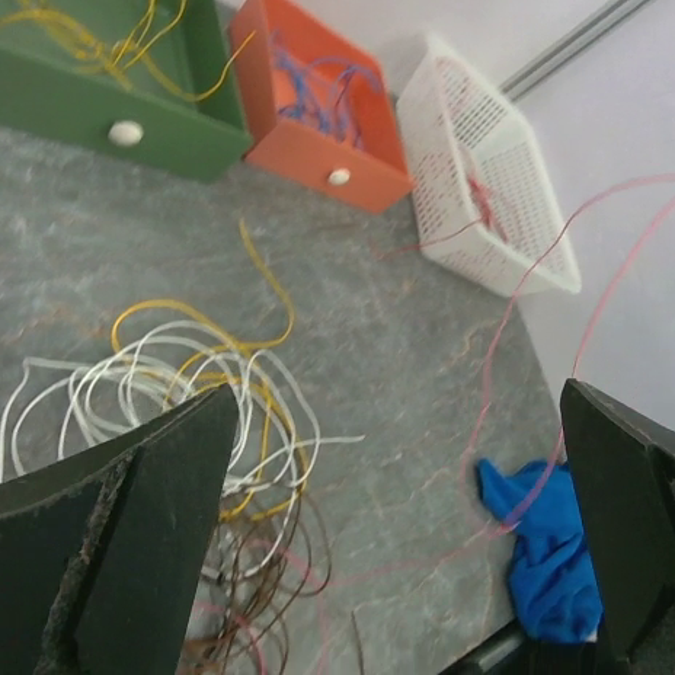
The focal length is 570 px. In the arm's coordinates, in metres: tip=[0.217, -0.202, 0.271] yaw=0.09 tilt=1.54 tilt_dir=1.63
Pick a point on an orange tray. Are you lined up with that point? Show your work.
Orange tray: at (290, 147)
Going straight down, the gripper lands at: (37, 574)
Error right in the picture ~ 0.068 m
Error up in the picture ~ 0.385 m
Picture right, in the arm's axes = (cos(yaw), sin(yaw)) = (cos(0.09), sin(0.09)) = (0.996, 0.090)
Picture up, in the arm's axes = (-sin(yaw), cos(yaw)) = (-0.090, 0.996)
Move = error right * picture right + error up * picture up = 0.068 * (0.996, 0.090) + 0.385 * (-0.090, 0.996) = (0.033, 0.390) m
Target = tip + move = (0.217, -0.202) + (0.033, 0.390) = (0.250, 0.188) m
Length of the move = sqrt(0.033**2 + 0.390**2) = 0.391 m
Lined up (within 0.02 m)? 0.391 >= 0.02, so no
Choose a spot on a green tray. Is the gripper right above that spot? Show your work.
Green tray: at (22, 82)
Going straight down, the gripper lands at: (37, 574)
Error right in the picture ~ -0.122 m
Error up in the picture ~ 0.259 m
Picture right, in the arm's axes = (cos(yaw), sin(yaw)) = (cos(0.09), sin(0.09)) = (0.996, 0.090)
Picture up, in the arm's axes = (-sin(yaw), cos(yaw)) = (-0.090, 0.996)
Move = error right * picture right + error up * picture up = -0.122 * (0.996, 0.090) + 0.259 * (-0.090, 0.996) = (-0.145, 0.247) m
Target = tip + move = (0.217, -0.202) + (-0.145, 0.247) = (0.072, 0.045) m
Length of the move = sqrt((-0.145)**2 + 0.247**2) = 0.286 m
Lined up (within 0.02 m)? 0.286 >= 0.02, so no
